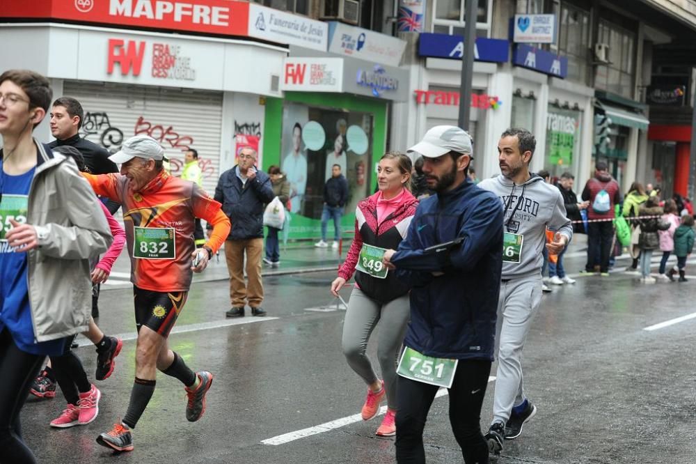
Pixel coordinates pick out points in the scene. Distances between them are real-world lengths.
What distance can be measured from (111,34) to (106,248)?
16.4 meters

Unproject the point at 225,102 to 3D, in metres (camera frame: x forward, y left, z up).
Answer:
(21.19, 2.49, 2.65)

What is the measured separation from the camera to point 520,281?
6.49 meters

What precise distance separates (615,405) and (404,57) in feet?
66.7

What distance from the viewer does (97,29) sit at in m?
19.7

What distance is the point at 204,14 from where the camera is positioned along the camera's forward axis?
20.5m

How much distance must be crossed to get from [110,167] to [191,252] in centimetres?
167

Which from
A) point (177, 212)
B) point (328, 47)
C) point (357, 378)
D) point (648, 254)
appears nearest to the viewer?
point (177, 212)

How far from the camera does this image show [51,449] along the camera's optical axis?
584 cm

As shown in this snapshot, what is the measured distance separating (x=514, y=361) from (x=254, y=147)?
15860 millimetres

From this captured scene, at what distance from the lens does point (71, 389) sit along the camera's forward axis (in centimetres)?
644

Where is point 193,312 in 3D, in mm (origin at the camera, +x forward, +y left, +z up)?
(11914, 1775, -921)

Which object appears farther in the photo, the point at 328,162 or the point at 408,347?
the point at 328,162

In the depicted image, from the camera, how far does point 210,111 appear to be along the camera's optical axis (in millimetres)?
21141

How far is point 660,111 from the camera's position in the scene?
43688mm

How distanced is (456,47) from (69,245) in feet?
78.1

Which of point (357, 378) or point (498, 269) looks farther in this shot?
point (357, 378)

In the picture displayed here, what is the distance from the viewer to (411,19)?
26547 millimetres

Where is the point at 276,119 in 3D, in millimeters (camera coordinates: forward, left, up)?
(22328, 1532, 2414)

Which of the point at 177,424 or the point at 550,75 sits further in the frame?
the point at 550,75

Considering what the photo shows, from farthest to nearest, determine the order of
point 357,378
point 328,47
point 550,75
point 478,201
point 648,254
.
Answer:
point 550,75, point 328,47, point 648,254, point 357,378, point 478,201

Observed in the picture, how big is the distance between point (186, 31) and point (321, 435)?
50.0ft

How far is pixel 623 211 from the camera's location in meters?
19.2
